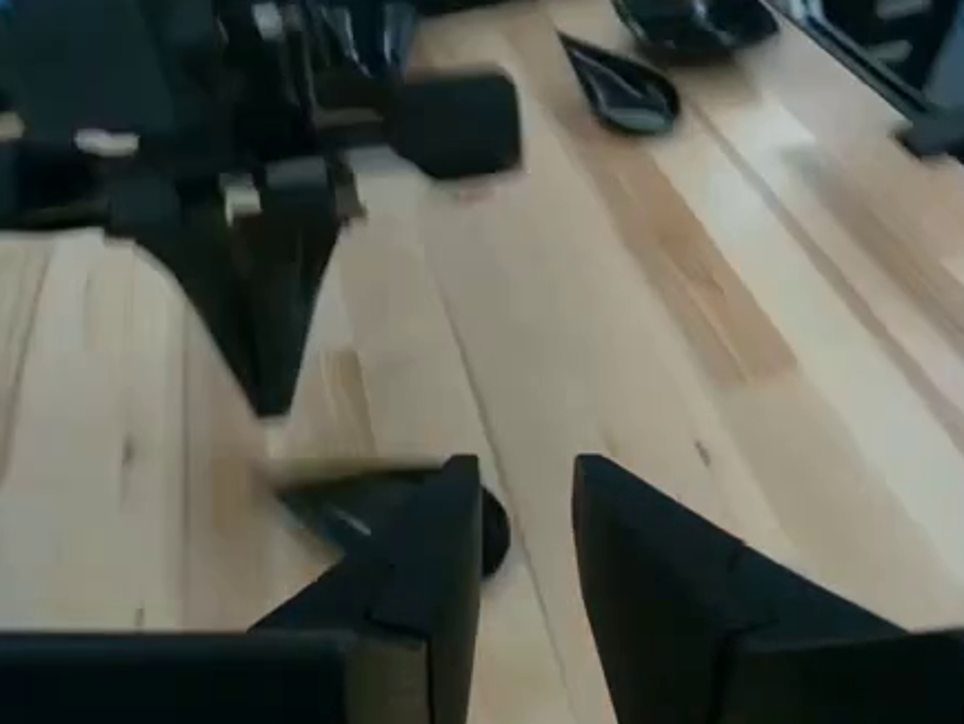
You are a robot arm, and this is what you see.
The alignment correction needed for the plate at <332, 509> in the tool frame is 6.1 cm left and 8.9 cm down.
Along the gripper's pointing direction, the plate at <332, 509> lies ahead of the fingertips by 14.2 cm.
